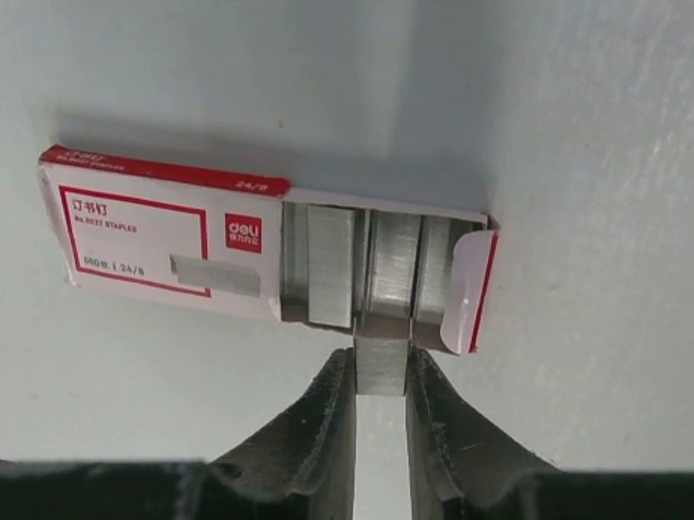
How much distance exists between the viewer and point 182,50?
0.148 metres

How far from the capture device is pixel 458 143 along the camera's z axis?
14.2 cm

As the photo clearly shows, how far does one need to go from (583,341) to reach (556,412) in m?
0.027

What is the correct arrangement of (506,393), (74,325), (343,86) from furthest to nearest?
(74,325)
(506,393)
(343,86)

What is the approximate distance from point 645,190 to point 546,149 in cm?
2.6

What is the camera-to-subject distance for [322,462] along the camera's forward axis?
0.255 feet

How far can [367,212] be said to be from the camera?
147 millimetres

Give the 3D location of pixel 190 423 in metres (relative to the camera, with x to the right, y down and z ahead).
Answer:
(-0.056, 0.058, 0.211)

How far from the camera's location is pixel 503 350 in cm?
16.5

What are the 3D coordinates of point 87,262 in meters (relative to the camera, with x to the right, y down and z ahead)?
(-0.073, 0.001, 0.171)

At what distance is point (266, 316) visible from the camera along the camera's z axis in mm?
165

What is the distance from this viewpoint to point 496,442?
0.275 ft

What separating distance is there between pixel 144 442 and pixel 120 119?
0.404 ft

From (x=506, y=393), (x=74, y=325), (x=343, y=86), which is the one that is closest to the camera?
(x=343, y=86)

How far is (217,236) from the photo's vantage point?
0.157 meters

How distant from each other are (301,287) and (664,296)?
0.314 ft

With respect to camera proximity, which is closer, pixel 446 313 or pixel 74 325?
pixel 446 313

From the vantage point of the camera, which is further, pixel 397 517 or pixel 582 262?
pixel 397 517

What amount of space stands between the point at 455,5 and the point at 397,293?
7.0cm

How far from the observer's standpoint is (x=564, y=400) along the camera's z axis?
0.168 metres

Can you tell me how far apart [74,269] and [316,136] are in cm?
8.2

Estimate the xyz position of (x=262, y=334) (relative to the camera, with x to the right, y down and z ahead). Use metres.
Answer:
(-0.026, 0.023, 0.183)

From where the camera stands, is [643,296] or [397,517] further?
[397,517]
